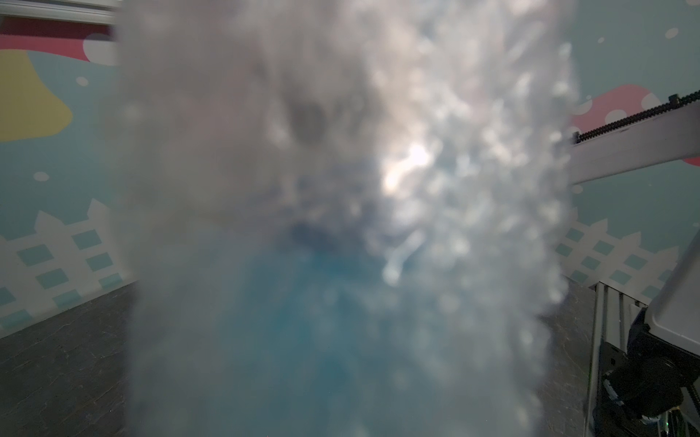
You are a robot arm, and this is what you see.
Roughly how far is the spot at (72, 150) from the spot at (115, 357) in the actual scene? Tell me briefly. Looks like 30.7 cm.
At what distance from the camera does the spot at (115, 357) appear? Tell me briefly. The spot at (115, 357) sits about 37.2 cm away.
Can you tell how far the spot at (634, 203) is from the camera? Tell me briefly. Estimated at 54.0 cm.
Quick one: depth of the spot at (132, 367)? Tell me briefly. 36.5 cm, roughly.
Could you estimate how far the spot at (635, 223) is from the camera? Tell me briefly. Roughly 54.9 cm.
I wonder if the spot at (72, 150) is further away from the camera than the spot at (115, 303). No
How far is the spot at (132, 367) away from the spot at (115, 303)? Tell me briefly. The distance is about 14.0 cm.
The spot at (101, 308) is how far from the camera? Tell me briefly. Maybe 42.9 cm.
